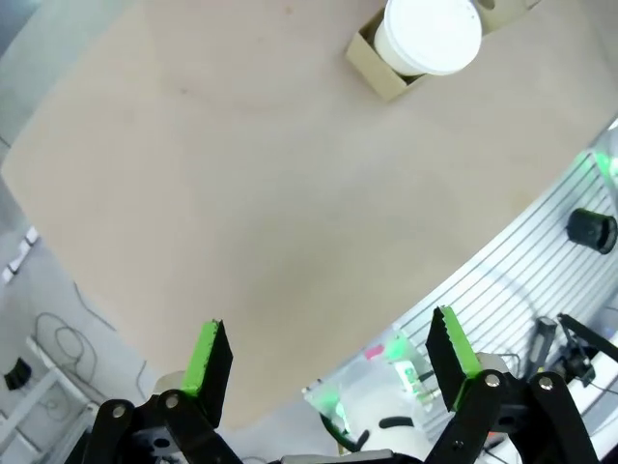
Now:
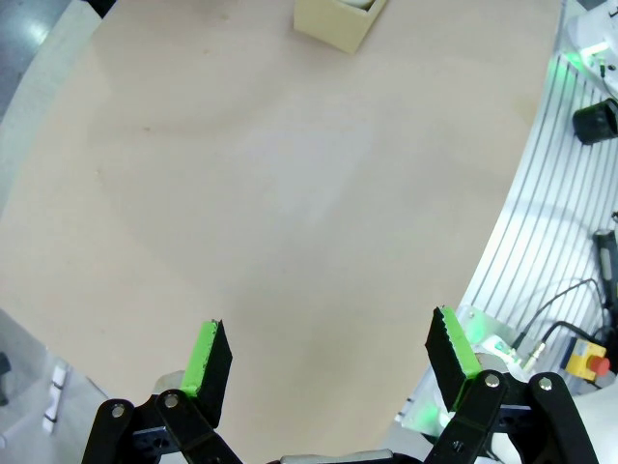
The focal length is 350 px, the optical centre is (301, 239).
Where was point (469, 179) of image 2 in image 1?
[445, 231]
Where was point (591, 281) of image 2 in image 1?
[515, 356]
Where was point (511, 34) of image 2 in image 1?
[555, 114]
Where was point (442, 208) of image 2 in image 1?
[409, 246]
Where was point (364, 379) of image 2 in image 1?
[287, 354]
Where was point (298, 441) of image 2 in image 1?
hidden
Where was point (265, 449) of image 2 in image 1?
hidden
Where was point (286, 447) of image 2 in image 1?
hidden
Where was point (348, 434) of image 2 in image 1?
[259, 390]
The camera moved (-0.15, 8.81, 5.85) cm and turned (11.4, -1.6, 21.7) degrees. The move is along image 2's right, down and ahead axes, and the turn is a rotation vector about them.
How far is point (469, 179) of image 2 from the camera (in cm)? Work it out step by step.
In image 1: (445, 231)
Lens distortion: too large to triangulate
Estimated depth: about 45.4 cm
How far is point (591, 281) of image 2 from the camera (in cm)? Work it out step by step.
In image 1: (515, 356)
Lens distortion: too large to triangulate
Estimated depth: about 49.6 cm
